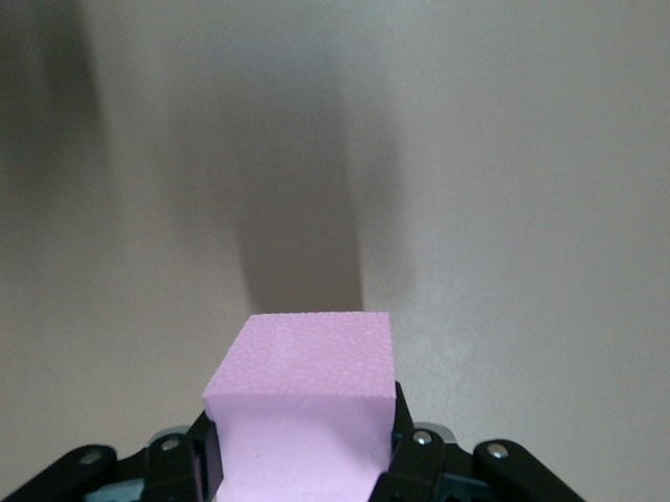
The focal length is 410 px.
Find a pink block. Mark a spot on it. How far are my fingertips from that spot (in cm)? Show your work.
Where the fingertips would meet: pixel (310, 400), depth: about 16.4 cm
Pink block: pixel (298, 397), depth: about 12.0 cm
Forward = object depth - fingertip depth = 12.0 - 16.4 = -4.4 cm
Right of the fingertips: about -0.1 cm
Down from the fingertips: about -1.7 cm
Straight-line distance = sqrt(forward^2 + right^2 + down^2) = sqrt((-4.4)^2 + (-0.1)^2 + (-1.7)^2) = 4.7 cm
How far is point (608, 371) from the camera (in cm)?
24.4
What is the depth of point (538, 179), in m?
0.236
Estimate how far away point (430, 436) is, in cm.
11.2
